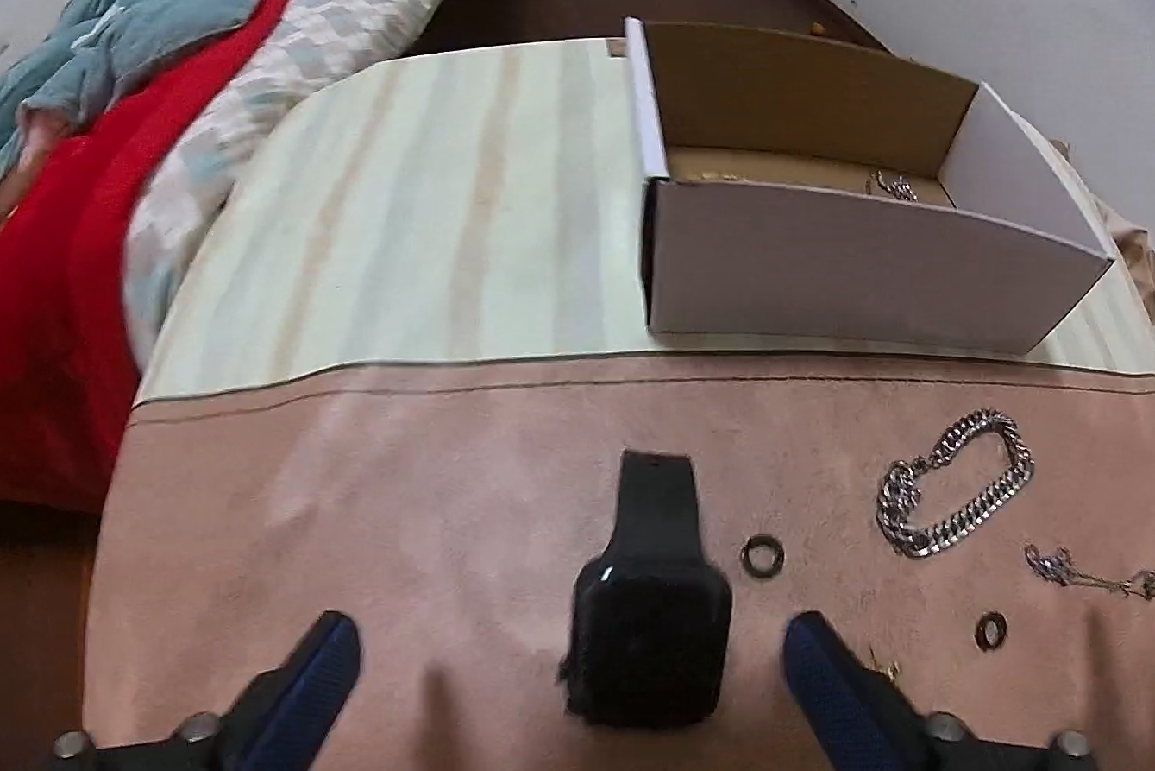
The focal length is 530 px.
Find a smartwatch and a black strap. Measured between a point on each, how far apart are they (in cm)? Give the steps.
Smartwatch: at (649, 625), depth ≈ 10.5 cm
Black strap: at (658, 496), depth ≈ 12.4 cm
Difference in the image plane ≈ 2.6 cm
Depth difference = 12.4 − 10.5 = 1.9 cm
Distance = √(difference in the image plane² + depth difference²) = √(2.6² + 1.9²) = 3.2 cm
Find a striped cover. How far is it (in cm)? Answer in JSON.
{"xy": [437, 208], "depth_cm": 22.0}
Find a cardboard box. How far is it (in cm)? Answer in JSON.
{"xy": [763, 135], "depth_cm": 20.9}
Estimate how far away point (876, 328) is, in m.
0.166
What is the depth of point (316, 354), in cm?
19.5
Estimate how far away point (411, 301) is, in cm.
20.0
